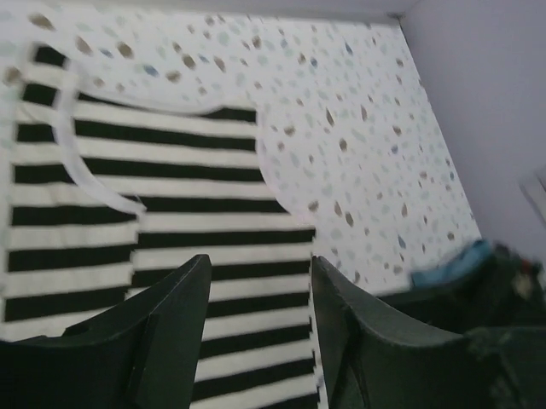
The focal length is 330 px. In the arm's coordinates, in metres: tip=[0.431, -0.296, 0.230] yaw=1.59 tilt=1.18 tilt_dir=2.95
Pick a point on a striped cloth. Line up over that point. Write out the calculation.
Striped cloth: at (188, 166)
Where the gripper would land: (170, 286)
Gap right in the image: about 0.008 m
Gap up in the image: about 0.131 m
Image right, in the arm's axes = (cos(yaw), sin(yaw)) = (cos(1.59), sin(1.59)) = (-0.019, 1.000)
Image up, in the arm's axes = (-sin(yaw), cos(yaw)) = (-1.000, -0.019)
Move = gap right * image right + gap up * image up = 0.008 * (-0.019, 1.000) + 0.131 * (-1.000, -0.019) = (-0.131, 0.006) m
New position = tip + move = (0.431, -0.296) + (-0.131, 0.006) = (0.300, -0.290) m
Distance to move = sqrt((-0.131)^2 + 0.006^2) = 0.131 m
Lined up to begin with (within 0.02 m)? 0.131 >= 0.02, so no
